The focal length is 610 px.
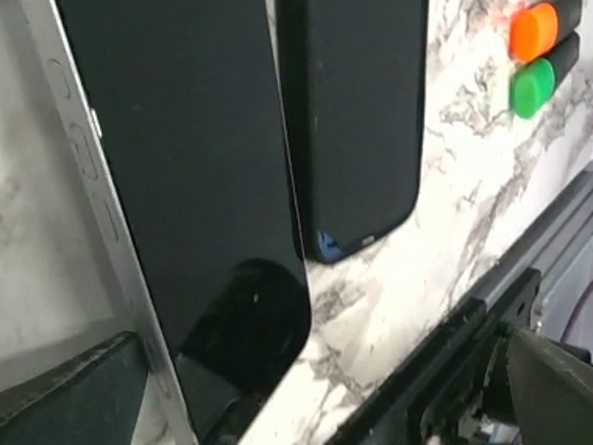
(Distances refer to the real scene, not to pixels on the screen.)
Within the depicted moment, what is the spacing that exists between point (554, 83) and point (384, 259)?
18.9cm

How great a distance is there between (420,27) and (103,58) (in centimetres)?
14.2

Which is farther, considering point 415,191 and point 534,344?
point 415,191

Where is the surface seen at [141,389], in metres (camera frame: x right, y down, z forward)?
(-0.037, 0.040, 0.146)

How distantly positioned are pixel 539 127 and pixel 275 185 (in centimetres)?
29.7

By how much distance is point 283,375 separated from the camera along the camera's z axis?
0.195 meters

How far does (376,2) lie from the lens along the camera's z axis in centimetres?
20.6

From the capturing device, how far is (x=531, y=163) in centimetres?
41.1

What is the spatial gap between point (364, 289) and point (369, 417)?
85 millimetres

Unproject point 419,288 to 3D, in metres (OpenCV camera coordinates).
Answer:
(0.062, 0.033, 0.302)

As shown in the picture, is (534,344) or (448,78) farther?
(448,78)

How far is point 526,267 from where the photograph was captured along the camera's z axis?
45.3 centimetres

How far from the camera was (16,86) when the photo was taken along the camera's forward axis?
12.9 centimetres

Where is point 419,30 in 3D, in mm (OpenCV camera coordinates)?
(46, -72, 231)

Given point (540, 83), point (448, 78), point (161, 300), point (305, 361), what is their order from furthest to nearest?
point (540, 83)
point (448, 78)
point (305, 361)
point (161, 300)

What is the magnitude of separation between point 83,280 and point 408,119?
0.459 feet

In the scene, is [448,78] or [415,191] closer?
[415,191]

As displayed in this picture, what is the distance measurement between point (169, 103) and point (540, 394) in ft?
0.330

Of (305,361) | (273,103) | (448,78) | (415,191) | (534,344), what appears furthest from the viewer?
(448,78)

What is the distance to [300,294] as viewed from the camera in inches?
7.74

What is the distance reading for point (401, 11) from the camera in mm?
218

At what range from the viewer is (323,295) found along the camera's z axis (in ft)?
0.767

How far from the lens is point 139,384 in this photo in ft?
0.475
